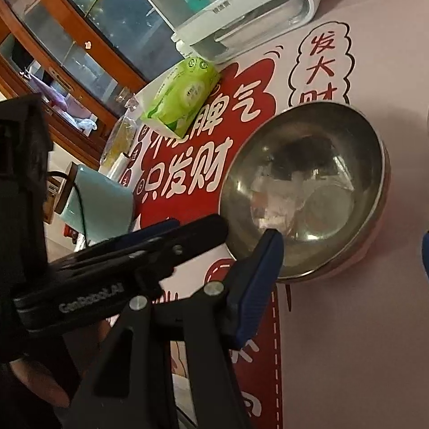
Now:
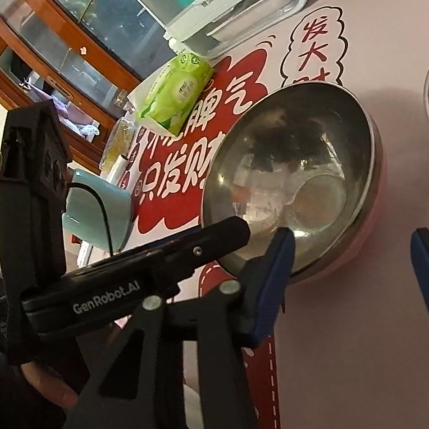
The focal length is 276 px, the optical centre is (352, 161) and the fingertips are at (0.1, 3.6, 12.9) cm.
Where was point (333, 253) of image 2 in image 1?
[342, 256]
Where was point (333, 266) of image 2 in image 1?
[340, 268]
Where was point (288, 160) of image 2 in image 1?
[300, 170]
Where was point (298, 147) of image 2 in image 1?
[309, 158]
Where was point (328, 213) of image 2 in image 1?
[337, 219]
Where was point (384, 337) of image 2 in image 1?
[387, 333]
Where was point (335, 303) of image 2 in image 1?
[341, 302]
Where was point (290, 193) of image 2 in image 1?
[301, 200]
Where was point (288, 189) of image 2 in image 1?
[299, 196]
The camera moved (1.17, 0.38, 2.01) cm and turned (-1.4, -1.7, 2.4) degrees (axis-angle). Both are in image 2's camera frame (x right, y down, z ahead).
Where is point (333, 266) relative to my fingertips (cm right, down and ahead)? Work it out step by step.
Match in image 1: (340, 268)
Lens distortion: too large to triangulate
Estimated depth ~ 13.2 cm
Right of the camera ~ -1.0 cm
Down from the camera ~ 5.3 cm
Offset = (right, down, depth) - fingertips = (-1.0, 5.3, 13.2) - (0.1, 3.6, 12.9) = (-1.1, 1.7, 0.3) cm
Would the fingertips close on that exact spot? maybe
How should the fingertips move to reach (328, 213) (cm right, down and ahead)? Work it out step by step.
Match in image 1: (337, 219)
Lens distortion: small
Without the rotation = (337, 219) rotated by (1.4, 1.7, -2.4) degrees = (348, 212)
Shift in x = 348 - 328 = 20 px
Pixels from centre = 348 - 352 = -4 px
Depth = (focal length * move right - pixels from centre * move ahead) / shift = (276 * 1.17 - (-4) * 2.01) / 20 = (322.92 - (-8.04)) / 20 = 330.96 / 20 = 16.5 cm
Right of the camera = (x - centre x) * depth / focal length = (328 - 352) * 16.5 / 276 = -1.4 cm
Down from the camera = (y - centre y) * depth / focal length = (213 - 161) * 16.5 / 276 = 3.1 cm
Offset = (right, down, depth) - fingertips = (-1.4, 3.1, 16.5) - (0.1, 3.6, 12.9) = (-1.5, -0.5, 3.6) cm
Would the fingertips close on that exact spot? no
